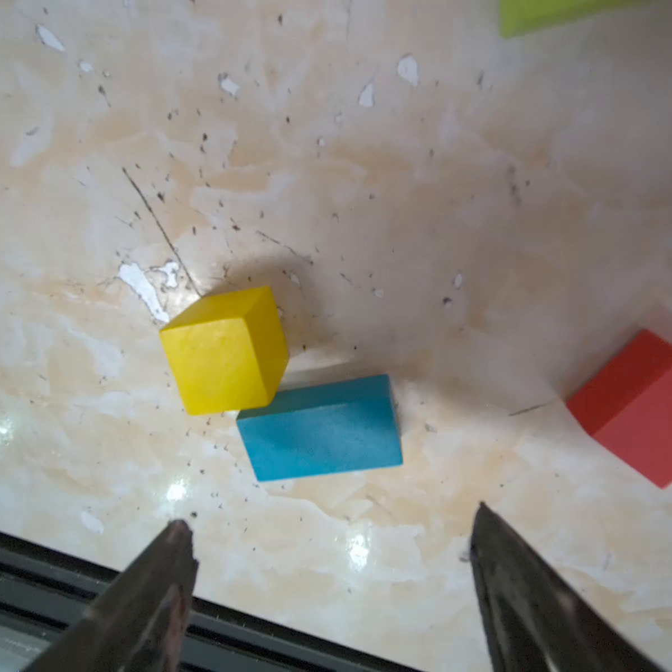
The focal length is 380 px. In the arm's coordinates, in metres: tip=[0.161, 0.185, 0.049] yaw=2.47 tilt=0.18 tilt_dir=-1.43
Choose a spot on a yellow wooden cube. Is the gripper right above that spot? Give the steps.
Yellow wooden cube: pixel (223, 349)
Going straight down, the gripper lands at: (348, 467)
Offset right in the image ≈ -0.032 m
Offset up in the image ≈ 0.041 m
Image right, in the arm's axes = (cos(yaw), sin(yaw)) = (cos(2.47), sin(2.47)) = (-0.783, 0.622)
Image up, in the arm's axes = (-sin(yaw), cos(yaw)) = (-0.622, -0.783)
Move = offset right · image right + offset up · image up = -0.032 · (-0.783, 0.622) + 0.041 · (-0.622, -0.783) = (0.000, -0.052) m
Goal = tip + move = (0.161, 0.185) + (0.000, -0.052) = (0.161, 0.133) m
Length of the move = √(0.000² + (-0.052)²) = 0.052 m
Lined up (within 0.02 m)? 0.052 ≥ 0.02, so no
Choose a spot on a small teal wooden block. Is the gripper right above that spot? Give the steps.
Small teal wooden block: pixel (322, 428)
Going straight down, the gripper lands at: (348, 467)
Offset right in the image ≈ -0.009 m
Offset up in the image ≈ 0.012 m
Image right, in the arm's axes = (cos(yaw), sin(yaw)) = (cos(2.47), sin(2.47)) = (-0.783, 0.622)
Image up, in the arm's axes = (-sin(yaw), cos(yaw)) = (-0.622, -0.783)
Move = offset right · image right + offset up · image up = -0.009 · (-0.783, 0.622) + 0.012 · (-0.622, -0.783) = (0.000, -0.015) m
Goal = tip + move = (0.161, 0.185) + (0.000, -0.015) = (0.161, 0.170) m
Length of the move = √(0.000² + (-0.015)²) = 0.015 m
Lined up (within 0.02 m)? 0.015 < 0.02, so yes
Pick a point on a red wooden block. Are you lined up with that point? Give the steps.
Red wooden block: pixel (661, 407)
Going straight down, the gripper lands at: (348, 467)
Offset right in the image ≈ 0.082 m
Offset up in the image ≈ 0.028 m
Image right, in the arm's axes = (cos(yaw), sin(yaw)) = (cos(2.47), sin(2.47)) = (-0.783, 0.622)
Image up, in the arm's axes = (-sin(yaw), cos(yaw)) = (-0.622, -0.783)
Move = offset right · image right + offset up · image up = 0.082 · (-0.783, 0.622) + 0.028 · (-0.622, -0.783) = (-0.082, 0.029) m
Goal = tip + move = (0.161, 0.185) + (-0.082, 0.029) = (0.079, 0.214) m
Length of the move = √((-0.082)² + 0.029²) = 0.087 m
Lined up (within 0.02 m)? 0.087 ≥ 0.02, so no
